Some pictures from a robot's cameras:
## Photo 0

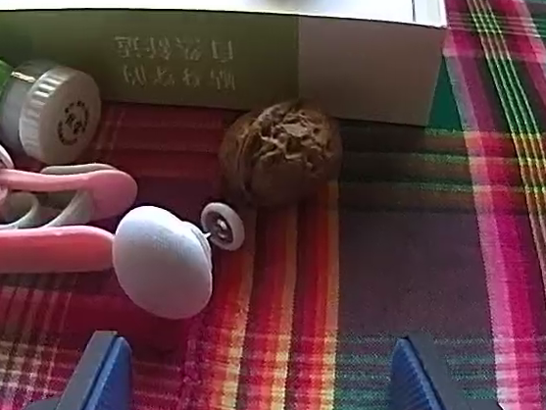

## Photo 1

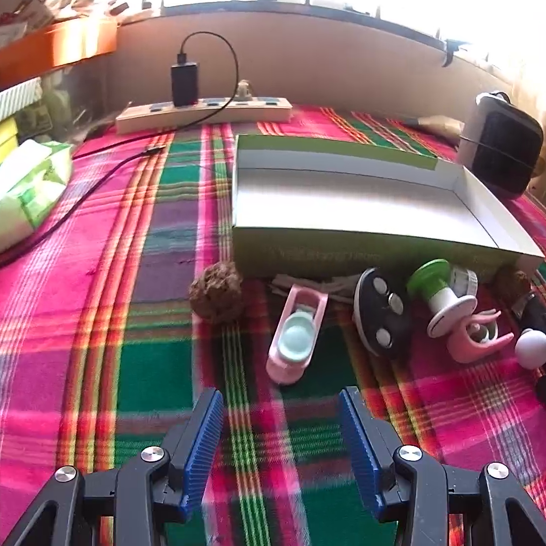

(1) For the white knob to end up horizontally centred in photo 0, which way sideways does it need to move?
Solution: right
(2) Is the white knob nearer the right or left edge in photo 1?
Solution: right
